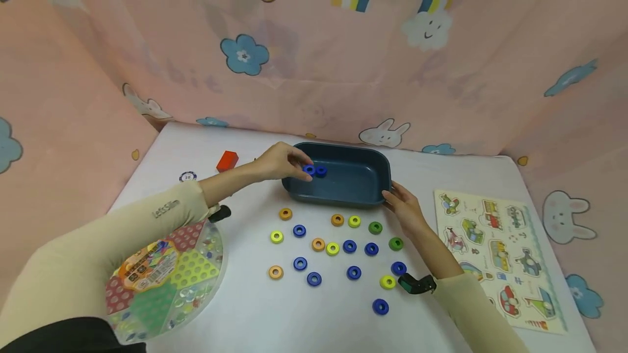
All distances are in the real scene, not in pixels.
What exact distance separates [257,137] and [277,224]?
29.9 centimetres

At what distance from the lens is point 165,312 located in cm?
41.4

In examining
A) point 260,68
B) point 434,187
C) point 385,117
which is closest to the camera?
point 260,68

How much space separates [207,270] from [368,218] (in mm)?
359

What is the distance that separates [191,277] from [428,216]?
532mm

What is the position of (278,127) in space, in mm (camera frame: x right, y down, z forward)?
(-94, -150, 627)

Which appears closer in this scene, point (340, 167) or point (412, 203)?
point (412, 203)

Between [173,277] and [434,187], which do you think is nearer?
[173,277]

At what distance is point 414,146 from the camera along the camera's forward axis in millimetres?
639

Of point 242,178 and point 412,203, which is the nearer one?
point 242,178

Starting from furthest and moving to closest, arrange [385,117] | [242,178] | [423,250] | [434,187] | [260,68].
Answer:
[434,187], [385,117], [260,68], [423,250], [242,178]

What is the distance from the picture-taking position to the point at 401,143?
0.632 metres

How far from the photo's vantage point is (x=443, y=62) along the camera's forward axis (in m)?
0.435

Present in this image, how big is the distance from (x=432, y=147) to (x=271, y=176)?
0.476m

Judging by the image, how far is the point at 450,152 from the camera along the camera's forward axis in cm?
63.2

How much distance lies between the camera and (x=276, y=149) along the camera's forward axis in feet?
1.347

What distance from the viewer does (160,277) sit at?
0.438 meters

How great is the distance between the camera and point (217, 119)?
62.9 cm

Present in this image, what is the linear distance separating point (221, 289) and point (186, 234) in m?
0.147

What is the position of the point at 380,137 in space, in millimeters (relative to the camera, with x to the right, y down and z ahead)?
(175, -114, 597)

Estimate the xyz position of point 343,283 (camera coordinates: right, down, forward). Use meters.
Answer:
(0.062, 0.236, 0.462)

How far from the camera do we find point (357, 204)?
557 mm

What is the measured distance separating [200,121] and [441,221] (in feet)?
2.231
